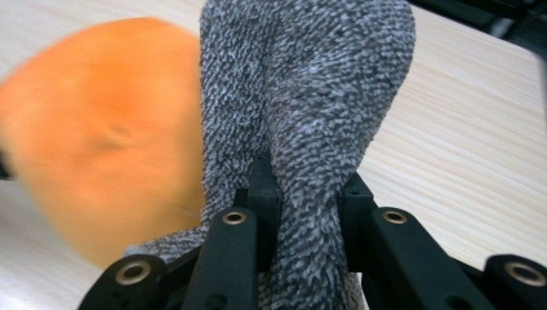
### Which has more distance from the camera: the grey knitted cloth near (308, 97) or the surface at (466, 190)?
the surface at (466, 190)

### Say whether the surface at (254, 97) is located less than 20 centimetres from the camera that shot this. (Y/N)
Y

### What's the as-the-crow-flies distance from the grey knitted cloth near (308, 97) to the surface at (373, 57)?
2.3 centimetres

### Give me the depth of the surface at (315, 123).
8.1 centimetres

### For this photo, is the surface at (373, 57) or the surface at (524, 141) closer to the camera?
the surface at (373, 57)

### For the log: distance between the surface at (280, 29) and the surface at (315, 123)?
3.7 centimetres

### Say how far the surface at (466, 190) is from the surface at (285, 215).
22.9 centimetres

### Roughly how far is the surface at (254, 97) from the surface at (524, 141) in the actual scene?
31.4 centimetres

